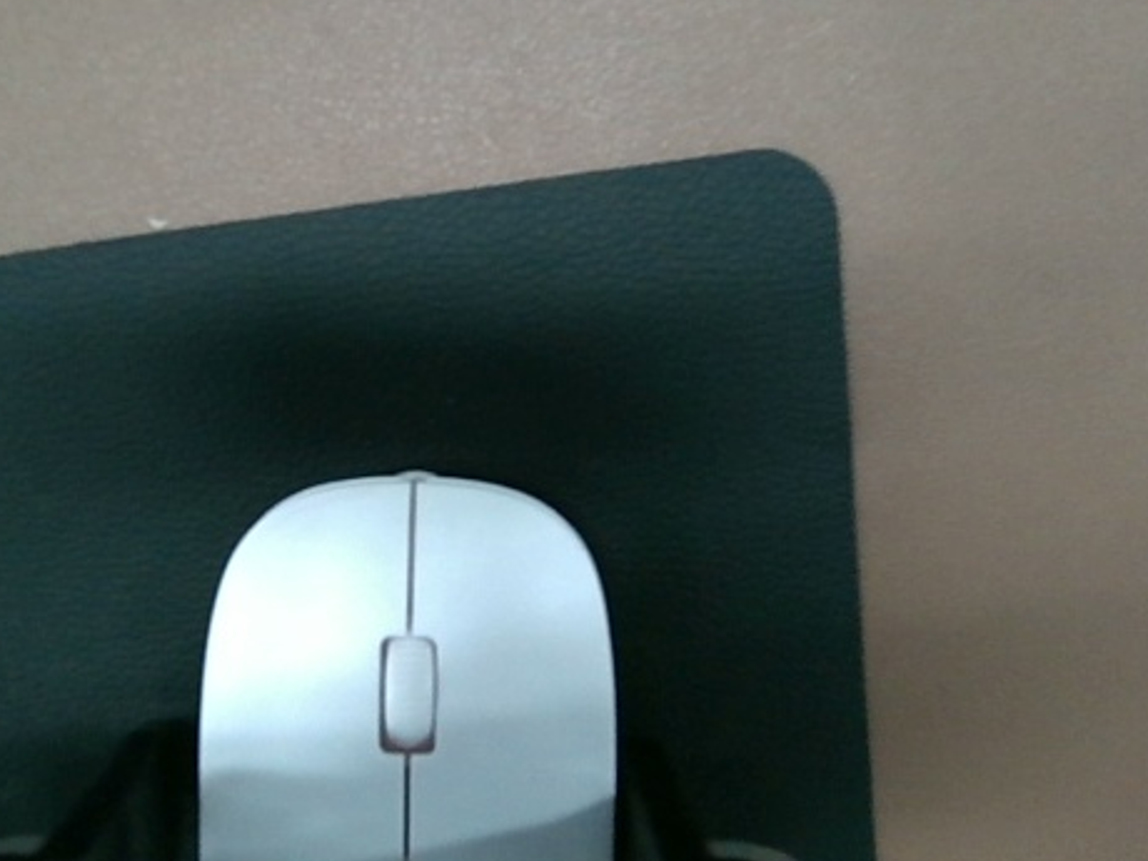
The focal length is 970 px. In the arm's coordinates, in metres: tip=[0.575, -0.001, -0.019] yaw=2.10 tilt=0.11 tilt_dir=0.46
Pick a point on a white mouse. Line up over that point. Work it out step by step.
White mouse: at (405, 727)
Spot straight below the gripper: (393, 775)
Error right in the image: about 0.004 m
Error up in the image: about 0.027 m
Image right, in the arm's axes = (cos(yaw), sin(yaw)) = (cos(2.10), sin(2.10)) = (-0.505, 0.863)
Image up, in the arm's axes = (-sin(yaw), cos(yaw)) = (-0.863, -0.505)
Move = error right * image right + error up * image up = 0.004 * (-0.505, 0.863) + 0.027 * (-0.863, -0.505) = (-0.025, -0.010) m
New position = tip + move = (0.575, -0.001) + (-0.025, -0.010) = (0.550, -0.011) m
Length of the move = sqrt((-0.025)^2 + (-0.010)^2) = 0.027 m
Lined up before the move (within 0.02 m)? 0.027 >= 0.02, so no
